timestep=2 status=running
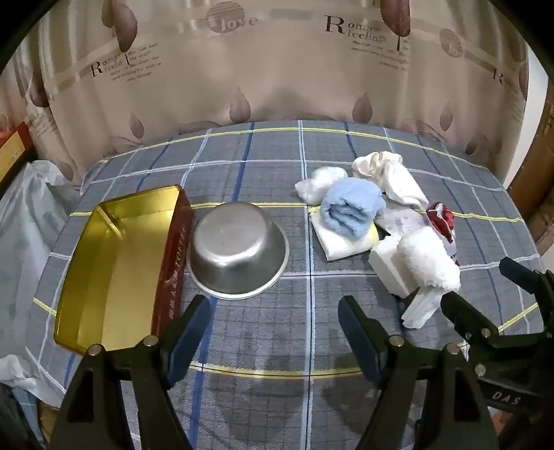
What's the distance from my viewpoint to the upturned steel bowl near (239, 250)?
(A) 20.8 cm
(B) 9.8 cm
A
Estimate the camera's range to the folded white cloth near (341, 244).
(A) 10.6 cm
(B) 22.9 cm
B
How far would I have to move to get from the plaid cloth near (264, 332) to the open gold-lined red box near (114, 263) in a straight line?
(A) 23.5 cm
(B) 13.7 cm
A
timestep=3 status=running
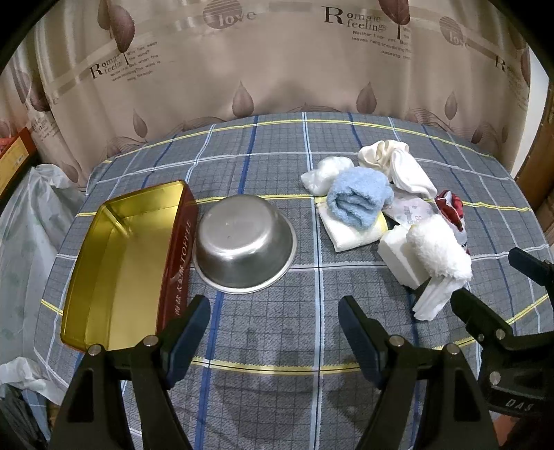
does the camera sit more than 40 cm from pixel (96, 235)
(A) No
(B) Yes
A
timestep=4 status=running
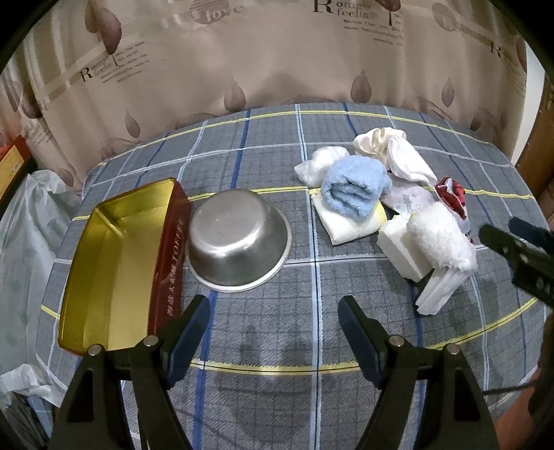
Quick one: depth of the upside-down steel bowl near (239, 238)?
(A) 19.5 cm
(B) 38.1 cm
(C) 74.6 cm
A
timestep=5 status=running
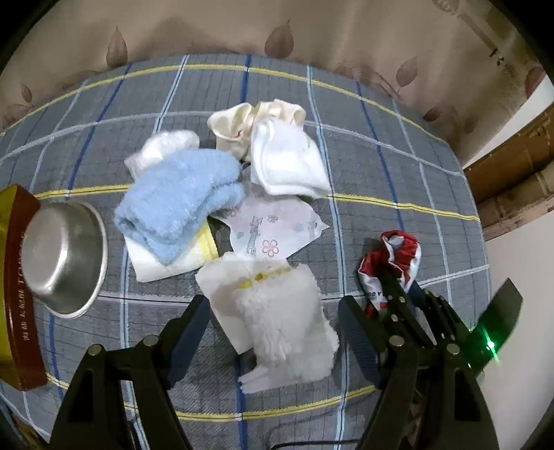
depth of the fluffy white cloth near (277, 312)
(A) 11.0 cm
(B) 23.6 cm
A
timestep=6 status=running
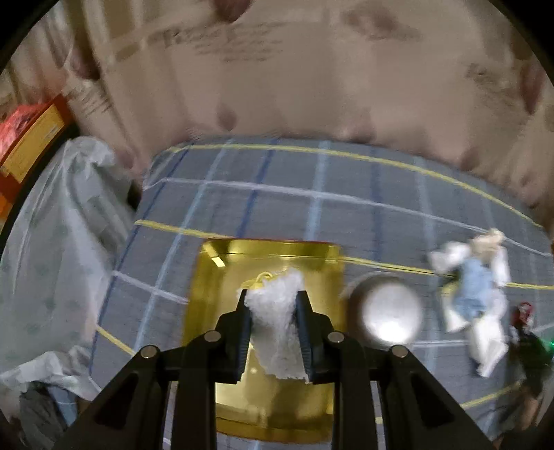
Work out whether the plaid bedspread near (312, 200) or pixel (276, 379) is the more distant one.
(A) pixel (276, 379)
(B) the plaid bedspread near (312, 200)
B
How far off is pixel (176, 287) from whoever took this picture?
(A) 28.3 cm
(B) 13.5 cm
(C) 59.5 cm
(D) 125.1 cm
A
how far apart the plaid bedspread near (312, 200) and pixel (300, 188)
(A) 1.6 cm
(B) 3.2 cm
B
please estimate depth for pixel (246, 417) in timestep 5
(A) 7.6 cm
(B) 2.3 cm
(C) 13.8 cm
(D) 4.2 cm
C
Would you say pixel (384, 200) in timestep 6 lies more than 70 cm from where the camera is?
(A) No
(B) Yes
A
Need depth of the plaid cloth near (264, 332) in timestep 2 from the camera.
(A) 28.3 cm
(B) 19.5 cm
B
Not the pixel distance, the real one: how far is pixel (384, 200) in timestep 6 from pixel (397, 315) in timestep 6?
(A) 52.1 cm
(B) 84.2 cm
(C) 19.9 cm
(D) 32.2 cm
C
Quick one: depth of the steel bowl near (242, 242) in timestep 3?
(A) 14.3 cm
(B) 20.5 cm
B
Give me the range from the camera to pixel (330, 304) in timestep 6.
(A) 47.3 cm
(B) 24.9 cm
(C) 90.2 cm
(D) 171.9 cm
B
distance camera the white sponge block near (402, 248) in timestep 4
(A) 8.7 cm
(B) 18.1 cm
B
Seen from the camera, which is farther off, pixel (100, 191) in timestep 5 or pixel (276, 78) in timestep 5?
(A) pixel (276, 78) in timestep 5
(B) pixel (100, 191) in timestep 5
A
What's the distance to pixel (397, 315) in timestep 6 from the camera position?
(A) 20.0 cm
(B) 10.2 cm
A
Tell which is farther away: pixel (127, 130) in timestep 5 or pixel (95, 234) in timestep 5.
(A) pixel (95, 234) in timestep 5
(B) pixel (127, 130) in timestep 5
B
